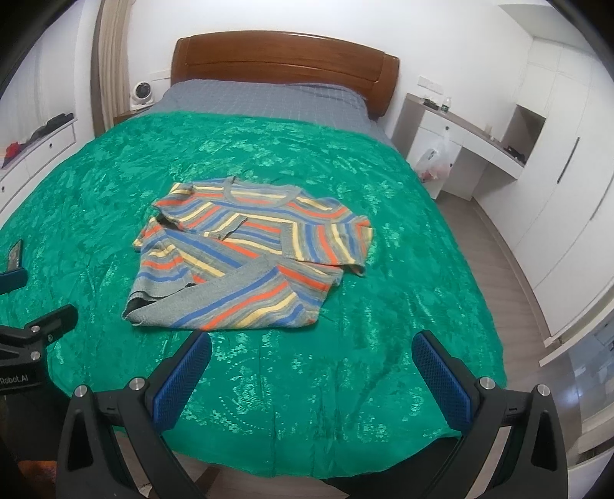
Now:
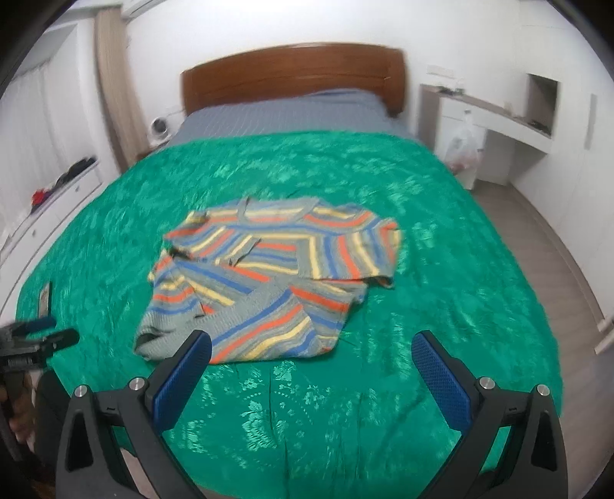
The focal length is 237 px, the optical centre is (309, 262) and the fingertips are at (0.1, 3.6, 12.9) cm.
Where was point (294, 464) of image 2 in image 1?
[280, 425]
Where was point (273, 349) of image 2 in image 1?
[263, 319]
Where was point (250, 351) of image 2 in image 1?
[241, 319]
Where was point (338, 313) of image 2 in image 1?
[319, 291]
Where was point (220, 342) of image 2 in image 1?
[211, 310]
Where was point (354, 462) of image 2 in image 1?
[333, 424]
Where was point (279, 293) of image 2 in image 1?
[267, 270]
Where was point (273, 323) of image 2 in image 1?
[262, 296]
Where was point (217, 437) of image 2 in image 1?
[207, 402]
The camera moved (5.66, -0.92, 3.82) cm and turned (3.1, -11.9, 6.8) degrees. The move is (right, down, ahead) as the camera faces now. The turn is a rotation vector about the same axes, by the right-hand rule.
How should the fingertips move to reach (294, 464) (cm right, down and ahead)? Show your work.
Same point in image 1: (280, 425)
Lens distortion: too large to triangulate
Depth by eye ~ 18.7 cm
Right of the camera ~ -1.7 cm
Down from the camera ~ 22.0 cm
From the fingertips = (right, down, depth) - fingertips = (-1.7, 22.0, 18.7) - (0.1, 3.6, 12.9) = (-1.8, 18.4, 5.8) cm
Between the fingers? no
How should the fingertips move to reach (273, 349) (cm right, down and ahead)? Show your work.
Same point in image 1: (263, 319)
Lens distortion: small
With the camera's turn undone = (263, 319) rotated by (-3.1, 11.9, -6.8) degrees = (320, 334)
Parallax in x = 320 - 273 = 47 px
Pixels from centre = 320 - 309 = 11 px
Depth = (focal length * move right - pixels from centre * move ahead) / parallax = (237 * 5.66 - 11 * 3.82) / 47 = (1341.42 - 42.02) / 47 = 1299.4 / 47 = 27.6 cm
Right of the camera ~ -4.6 cm
Down from the camera ~ 10.9 cm
From the fingertips = (right, down, depth) - fingertips = (-4.6, 10.9, 27.6) - (0.1, 3.6, 12.9) = (-4.7, 7.3, 14.7) cm
Between the fingers? no
